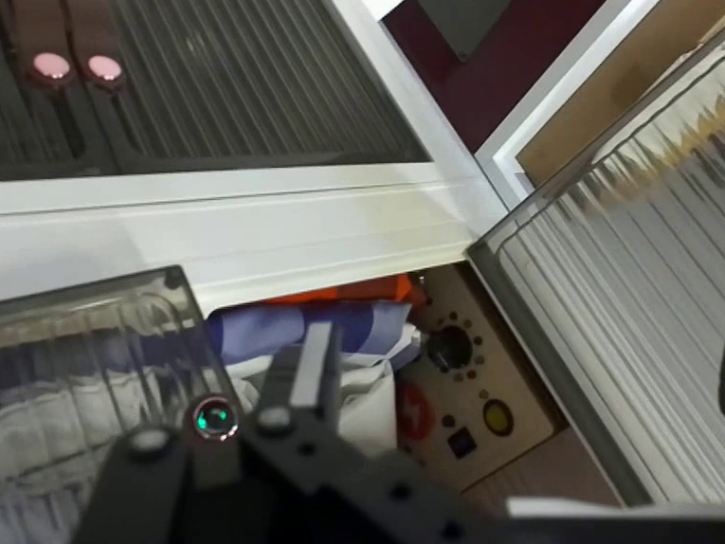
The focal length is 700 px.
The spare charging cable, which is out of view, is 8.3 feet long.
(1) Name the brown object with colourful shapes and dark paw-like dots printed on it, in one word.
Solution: Box
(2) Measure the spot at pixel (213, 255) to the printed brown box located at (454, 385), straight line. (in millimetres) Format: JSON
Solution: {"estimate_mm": 188}
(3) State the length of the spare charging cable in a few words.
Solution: 8.3 feet
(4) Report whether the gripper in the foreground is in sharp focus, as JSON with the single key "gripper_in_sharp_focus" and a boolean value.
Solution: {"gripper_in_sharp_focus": false}
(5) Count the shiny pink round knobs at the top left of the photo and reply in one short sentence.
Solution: There are two shiny pink round knobs.
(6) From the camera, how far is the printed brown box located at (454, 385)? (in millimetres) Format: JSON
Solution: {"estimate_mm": 436}
